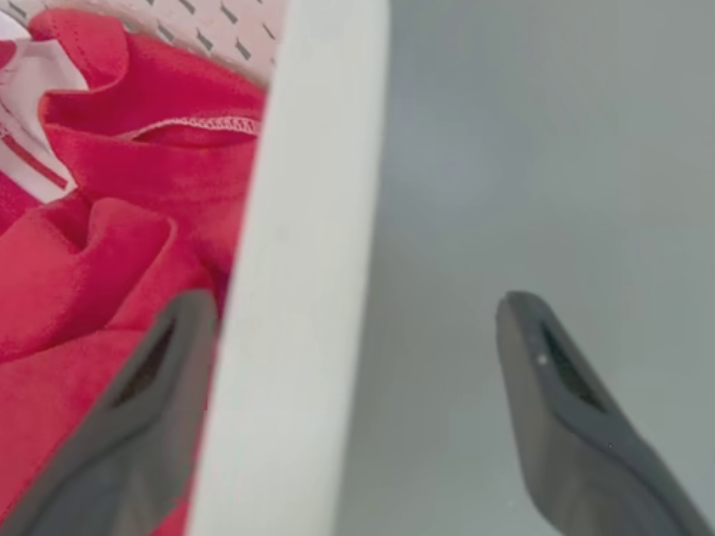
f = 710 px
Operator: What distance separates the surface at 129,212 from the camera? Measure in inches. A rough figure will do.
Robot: Close to 7 in.
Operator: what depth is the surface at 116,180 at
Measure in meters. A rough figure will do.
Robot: Estimated at 0.17 m.
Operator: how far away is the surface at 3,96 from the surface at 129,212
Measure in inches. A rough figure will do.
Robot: Around 2 in, point to point.
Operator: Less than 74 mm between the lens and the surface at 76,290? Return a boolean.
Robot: false
